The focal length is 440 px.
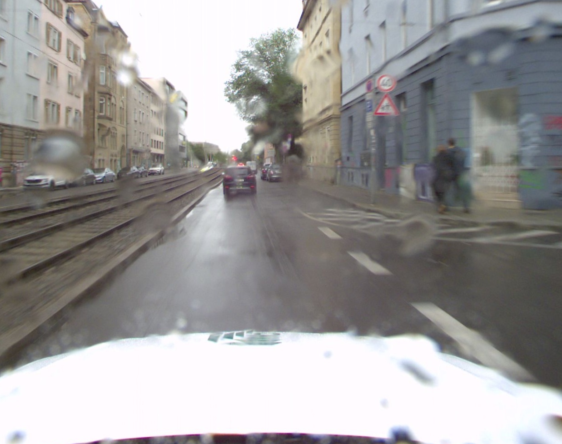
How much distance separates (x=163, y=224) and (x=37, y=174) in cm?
2139

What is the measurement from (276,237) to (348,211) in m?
4.84

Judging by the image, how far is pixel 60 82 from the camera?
36607 mm

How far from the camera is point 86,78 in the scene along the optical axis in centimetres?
4580

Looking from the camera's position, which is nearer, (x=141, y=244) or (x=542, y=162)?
(x=141, y=244)

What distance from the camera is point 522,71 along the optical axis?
38.3ft

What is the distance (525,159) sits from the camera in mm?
11927

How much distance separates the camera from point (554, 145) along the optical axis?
11653 millimetres

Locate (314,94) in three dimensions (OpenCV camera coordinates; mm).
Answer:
(2715, -10684, 36745)

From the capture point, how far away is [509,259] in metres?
7.22

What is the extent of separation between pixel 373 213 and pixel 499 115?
15.4 ft

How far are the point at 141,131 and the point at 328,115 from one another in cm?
4709

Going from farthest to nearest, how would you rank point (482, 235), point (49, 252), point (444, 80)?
1. point (444, 80)
2. point (482, 235)
3. point (49, 252)

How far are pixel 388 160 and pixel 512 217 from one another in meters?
8.27

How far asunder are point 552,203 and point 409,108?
5864 mm

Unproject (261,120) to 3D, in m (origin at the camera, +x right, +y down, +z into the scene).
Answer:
(-2.73, -13.34, 57.16)

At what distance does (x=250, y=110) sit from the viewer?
191ft

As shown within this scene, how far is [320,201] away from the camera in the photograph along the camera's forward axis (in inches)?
681

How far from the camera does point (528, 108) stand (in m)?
11.7

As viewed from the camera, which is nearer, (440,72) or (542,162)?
(542,162)

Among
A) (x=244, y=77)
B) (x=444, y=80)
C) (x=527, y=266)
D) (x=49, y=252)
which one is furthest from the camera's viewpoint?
(x=244, y=77)

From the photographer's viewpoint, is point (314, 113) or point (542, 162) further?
point (314, 113)

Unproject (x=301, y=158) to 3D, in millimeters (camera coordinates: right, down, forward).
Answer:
(2039, -6992, 48416)
